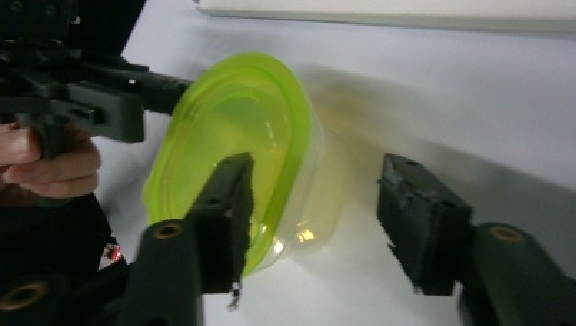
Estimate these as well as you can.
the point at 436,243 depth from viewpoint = 7 cm
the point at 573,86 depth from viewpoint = 11 cm
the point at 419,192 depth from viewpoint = 8 cm
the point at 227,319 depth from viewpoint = 19 cm
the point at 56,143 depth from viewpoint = 19 cm
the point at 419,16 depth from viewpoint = 15 cm
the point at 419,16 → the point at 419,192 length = 11 cm
